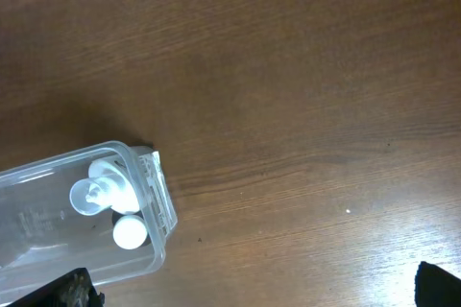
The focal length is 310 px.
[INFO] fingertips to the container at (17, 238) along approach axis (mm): 270
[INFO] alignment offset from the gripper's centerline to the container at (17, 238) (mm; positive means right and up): (-307, -186)
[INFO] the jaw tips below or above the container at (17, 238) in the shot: below
